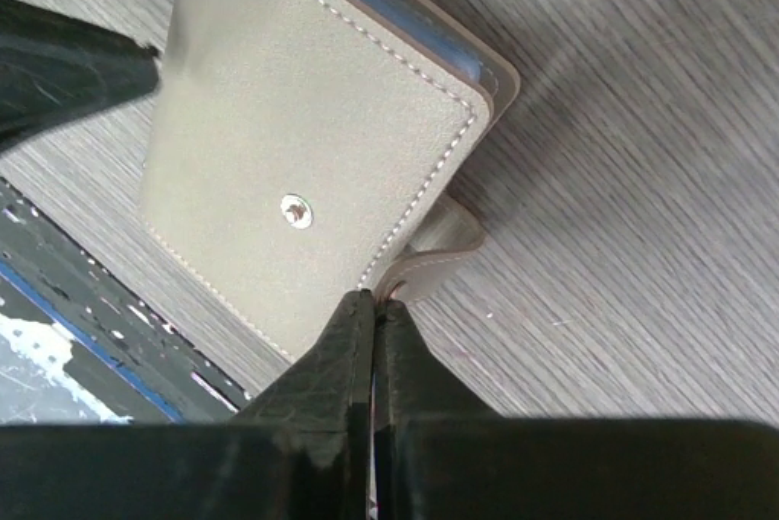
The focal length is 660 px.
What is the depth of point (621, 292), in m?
0.17
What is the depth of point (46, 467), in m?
0.03
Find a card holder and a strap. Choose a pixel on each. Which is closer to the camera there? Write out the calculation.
Card holder: pixel (336, 95), depth ≈ 13.1 cm
Strap: pixel (447, 237), depth ≈ 16.2 cm
Comparison: 13.1 < 16.2
Closer to the camera: card holder
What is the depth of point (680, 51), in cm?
12.4
